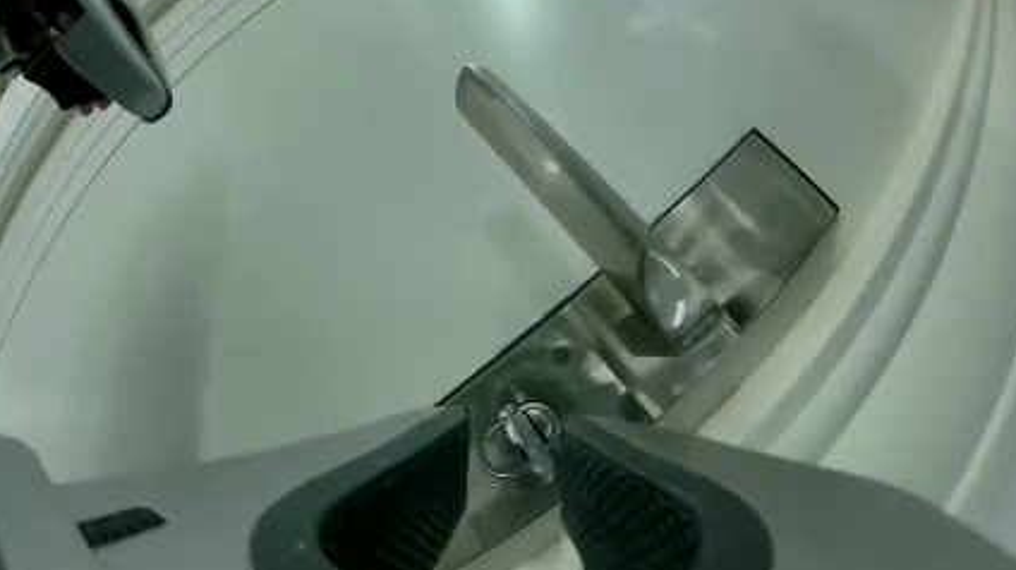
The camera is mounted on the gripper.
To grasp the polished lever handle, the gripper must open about 2 cm.
